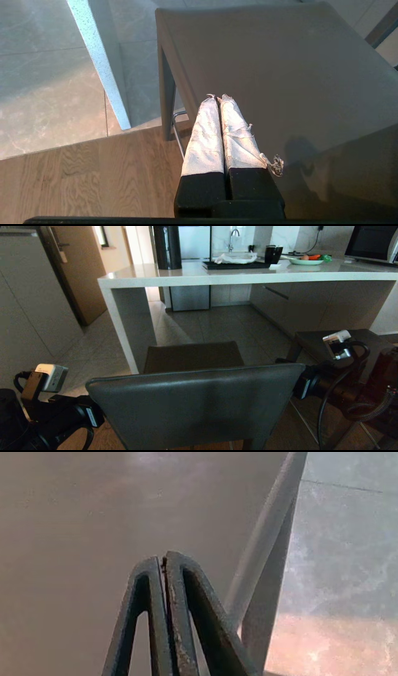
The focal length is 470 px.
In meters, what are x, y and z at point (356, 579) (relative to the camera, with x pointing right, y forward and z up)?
(0.344, 1.098, -0.037)

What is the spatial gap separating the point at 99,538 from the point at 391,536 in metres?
1.01

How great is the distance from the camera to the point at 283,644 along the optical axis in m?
0.98

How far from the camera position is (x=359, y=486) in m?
1.30

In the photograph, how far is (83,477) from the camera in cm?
35.7

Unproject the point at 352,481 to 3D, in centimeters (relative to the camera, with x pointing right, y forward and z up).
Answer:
(39.6, 131.9, 21.6)

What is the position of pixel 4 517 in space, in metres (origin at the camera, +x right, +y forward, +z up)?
(-0.141, 0.326, 0.034)

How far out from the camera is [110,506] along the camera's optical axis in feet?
1.09

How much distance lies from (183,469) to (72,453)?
9.4 cm

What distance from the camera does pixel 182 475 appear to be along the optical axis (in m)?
0.35

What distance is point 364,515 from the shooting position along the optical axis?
123.3cm

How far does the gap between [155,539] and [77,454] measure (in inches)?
4.85

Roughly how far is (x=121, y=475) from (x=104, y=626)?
139 mm

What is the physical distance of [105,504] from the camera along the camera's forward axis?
1.097ft

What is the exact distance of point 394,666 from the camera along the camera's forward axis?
95.5cm

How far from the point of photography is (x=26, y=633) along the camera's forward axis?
0.26m
